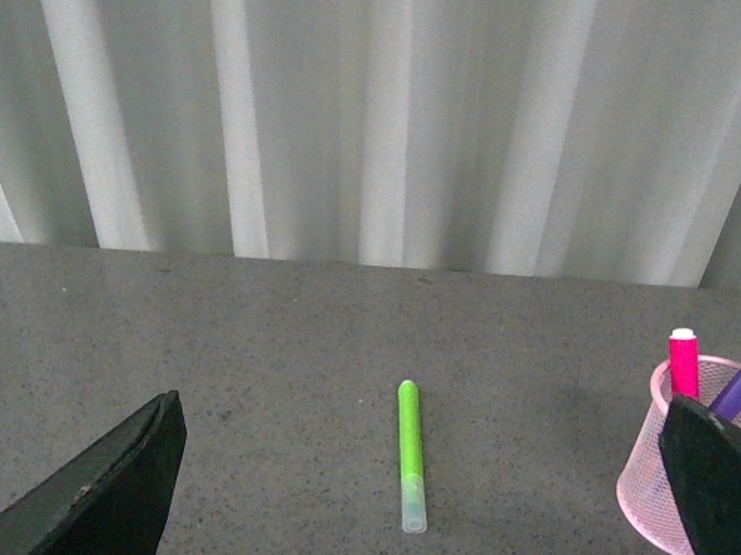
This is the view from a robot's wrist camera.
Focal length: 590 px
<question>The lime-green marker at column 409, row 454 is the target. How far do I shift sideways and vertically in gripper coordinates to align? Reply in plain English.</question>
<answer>To center the lime-green marker at column 409, row 454 on the tool axis, the gripper moves 2.3cm right and 23.9cm down.</answer>
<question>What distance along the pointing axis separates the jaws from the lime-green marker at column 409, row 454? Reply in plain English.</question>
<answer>The gripper's remaining advance to be level with the lime-green marker at column 409, row 454 is 22.9cm.</answer>
